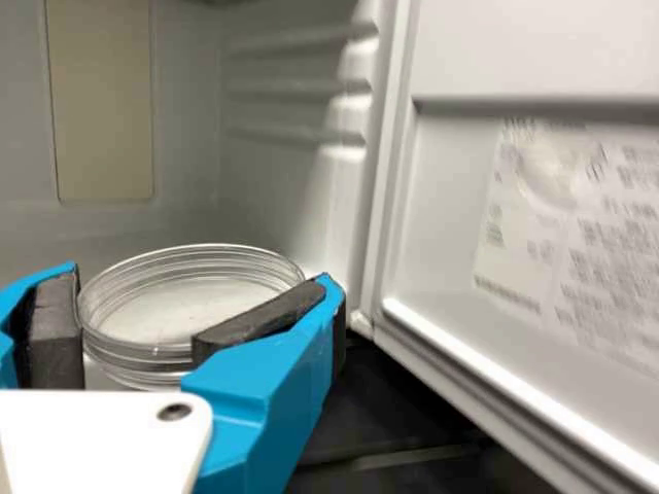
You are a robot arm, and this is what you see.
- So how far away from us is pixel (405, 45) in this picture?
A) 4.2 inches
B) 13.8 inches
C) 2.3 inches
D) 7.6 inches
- B)
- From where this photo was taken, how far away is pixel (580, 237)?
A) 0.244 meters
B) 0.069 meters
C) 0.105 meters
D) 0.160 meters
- A)
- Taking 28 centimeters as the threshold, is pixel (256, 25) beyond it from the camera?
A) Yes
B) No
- A)
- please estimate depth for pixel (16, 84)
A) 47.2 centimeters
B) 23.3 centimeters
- A)
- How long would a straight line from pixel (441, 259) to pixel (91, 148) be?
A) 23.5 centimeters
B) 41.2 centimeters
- B)
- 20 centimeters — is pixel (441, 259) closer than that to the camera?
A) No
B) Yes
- A)
